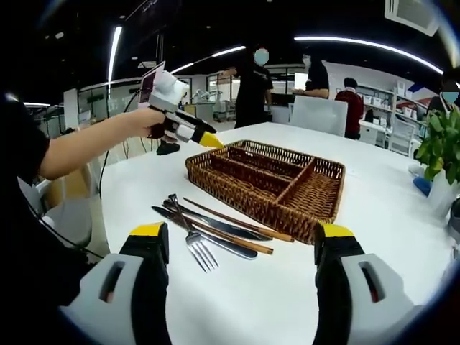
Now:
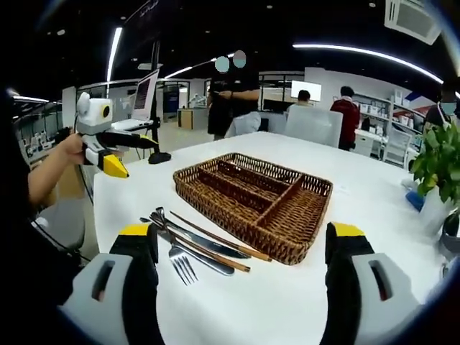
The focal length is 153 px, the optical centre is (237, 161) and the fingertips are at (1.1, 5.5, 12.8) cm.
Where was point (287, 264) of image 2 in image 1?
[310, 244]
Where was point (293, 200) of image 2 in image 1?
[308, 183]
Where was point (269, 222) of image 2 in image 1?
[287, 203]
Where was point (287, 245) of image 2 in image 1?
[311, 221]
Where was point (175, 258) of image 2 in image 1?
[193, 245]
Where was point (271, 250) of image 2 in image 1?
[293, 230]
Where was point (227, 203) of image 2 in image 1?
[243, 187]
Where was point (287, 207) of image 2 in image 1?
[303, 189]
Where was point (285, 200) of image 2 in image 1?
[300, 183]
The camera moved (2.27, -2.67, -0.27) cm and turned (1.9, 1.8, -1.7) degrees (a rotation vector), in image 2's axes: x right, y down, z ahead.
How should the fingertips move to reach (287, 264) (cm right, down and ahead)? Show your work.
Match in image 1: (310, 244)
Lens distortion: too large to triangulate
Estimated depth ≈ 19.4 cm
Right of the camera ≈ 8.0 cm
Down from the camera ≈ 16.6 cm
From the fingertips = (right, down, depth) - fingertips = (8.0, 16.6, 19.4) - (1.1, 5.5, 12.8) = (6.9, 11.1, 6.6) cm
Between the fingers? no
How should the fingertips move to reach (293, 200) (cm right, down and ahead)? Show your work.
Match in image 1: (308, 183)
Lens distortion: too large to triangulate
Estimated depth ≈ 35.7 cm
Right of the camera ≈ 14.2 cm
Down from the camera ≈ 9.9 cm
From the fingertips = (right, down, depth) - fingertips = (14.2, 9.9, 35.7) - (1.1, 5.5, 12.8) = (13.1, 4.4, 22.9) cm
Between the fingers? no
